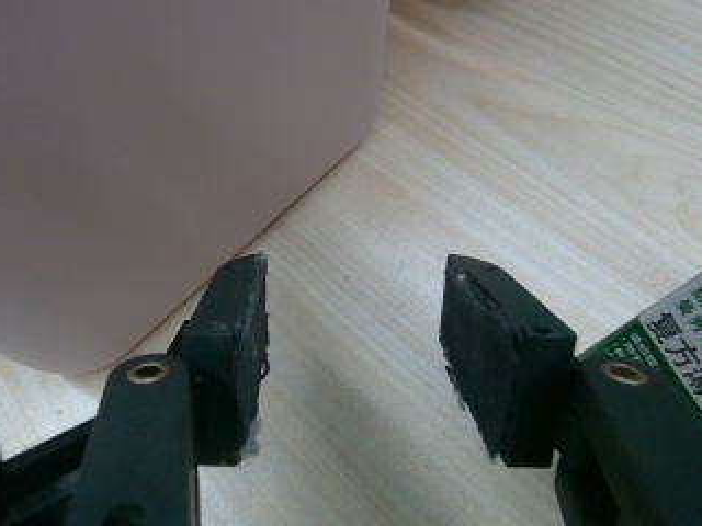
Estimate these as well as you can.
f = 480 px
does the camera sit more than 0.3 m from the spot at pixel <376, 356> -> no
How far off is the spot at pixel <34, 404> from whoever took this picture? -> 0.134 m
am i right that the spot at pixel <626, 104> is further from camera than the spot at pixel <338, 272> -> yes
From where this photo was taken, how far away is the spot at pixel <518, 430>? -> 0.079 m
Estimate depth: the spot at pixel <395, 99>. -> 0.194 m
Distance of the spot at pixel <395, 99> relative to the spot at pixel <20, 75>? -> 0.147 m
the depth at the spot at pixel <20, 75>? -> 0.070 m
